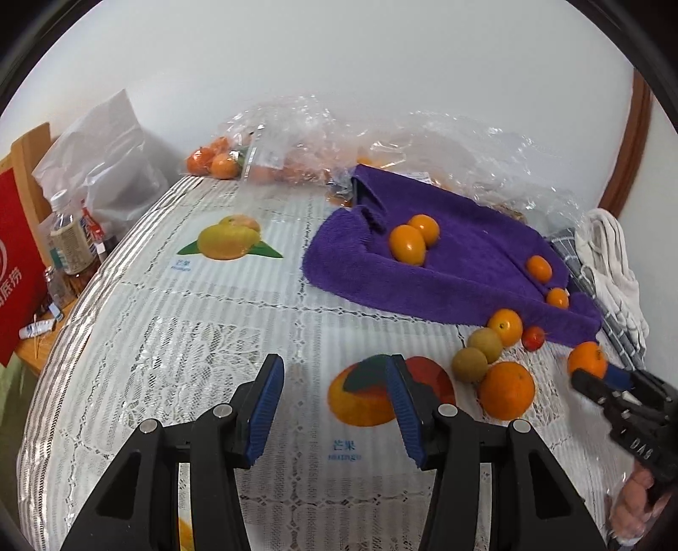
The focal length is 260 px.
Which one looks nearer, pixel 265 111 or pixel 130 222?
pixel 265 111

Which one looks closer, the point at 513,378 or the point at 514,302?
the point at 513,378

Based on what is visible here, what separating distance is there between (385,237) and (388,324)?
0.341 feet

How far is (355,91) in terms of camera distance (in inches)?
12.67

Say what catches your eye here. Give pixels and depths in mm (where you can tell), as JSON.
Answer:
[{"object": "red paper bag", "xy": [17, 271]}, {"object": "plain white wall", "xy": [339, 64]}, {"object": "table", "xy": [148, 339], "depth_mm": 129}]

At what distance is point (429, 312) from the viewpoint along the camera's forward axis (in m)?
0.185

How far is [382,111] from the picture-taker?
0.339 m

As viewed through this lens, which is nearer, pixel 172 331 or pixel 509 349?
pixel 172 331

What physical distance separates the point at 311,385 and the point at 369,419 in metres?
0.037

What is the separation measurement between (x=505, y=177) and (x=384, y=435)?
436mm

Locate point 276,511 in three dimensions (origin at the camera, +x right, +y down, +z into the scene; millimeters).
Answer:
(-27, 98, 85)

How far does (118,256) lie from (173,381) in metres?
0.139

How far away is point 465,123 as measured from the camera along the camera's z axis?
0.308 meters

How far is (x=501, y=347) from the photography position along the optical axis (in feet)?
0.521

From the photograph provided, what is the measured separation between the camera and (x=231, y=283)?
17.6cm

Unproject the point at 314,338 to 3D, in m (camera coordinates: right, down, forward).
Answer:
(-0.013, 0.027, 0.160)

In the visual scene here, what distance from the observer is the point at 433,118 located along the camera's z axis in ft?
1.076

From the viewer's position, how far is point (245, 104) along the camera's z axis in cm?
33.0
